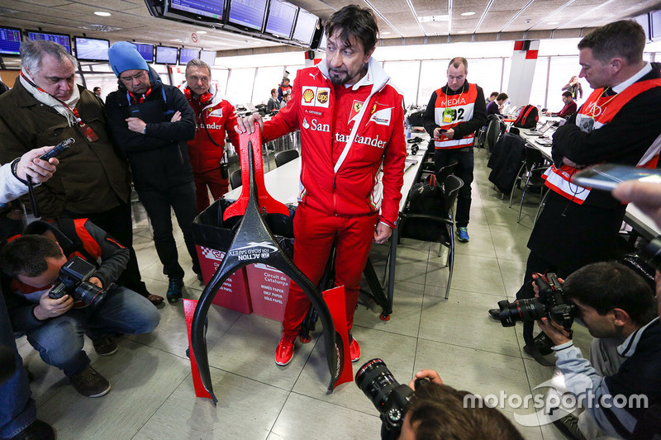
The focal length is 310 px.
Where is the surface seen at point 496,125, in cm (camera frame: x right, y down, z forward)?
(280, -160, 522)

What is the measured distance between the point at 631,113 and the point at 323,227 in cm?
138

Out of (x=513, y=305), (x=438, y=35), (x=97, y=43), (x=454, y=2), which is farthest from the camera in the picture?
(x=438, y=35)

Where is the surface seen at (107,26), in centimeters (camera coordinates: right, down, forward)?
(-499, -433, 693)

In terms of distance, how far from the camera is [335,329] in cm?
145

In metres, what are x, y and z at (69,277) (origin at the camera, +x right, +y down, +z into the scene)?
(-1.13, 0.25, 1.34)

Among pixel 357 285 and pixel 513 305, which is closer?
pixel 513 305

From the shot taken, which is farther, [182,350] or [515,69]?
[515,69]

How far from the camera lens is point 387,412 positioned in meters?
0.73

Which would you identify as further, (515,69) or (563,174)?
(515,69)

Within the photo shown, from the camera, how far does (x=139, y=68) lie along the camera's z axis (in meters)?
1.75

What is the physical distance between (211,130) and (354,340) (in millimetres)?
1960

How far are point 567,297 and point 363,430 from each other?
3.48ft

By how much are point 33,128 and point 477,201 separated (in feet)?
15.0

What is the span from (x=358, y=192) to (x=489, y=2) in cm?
577

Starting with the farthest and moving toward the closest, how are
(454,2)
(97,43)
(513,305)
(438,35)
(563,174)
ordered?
(438,35)
(97,43)
(454,2)
(563,174)
(513,305)

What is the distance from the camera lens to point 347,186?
138 centimetres

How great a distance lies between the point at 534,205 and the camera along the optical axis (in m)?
4.27

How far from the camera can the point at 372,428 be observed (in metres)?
1.43

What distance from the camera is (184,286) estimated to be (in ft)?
7.97

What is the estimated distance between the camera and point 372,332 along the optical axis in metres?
2.00

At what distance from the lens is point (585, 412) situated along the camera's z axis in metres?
1.23

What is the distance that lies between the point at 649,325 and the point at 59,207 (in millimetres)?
2630
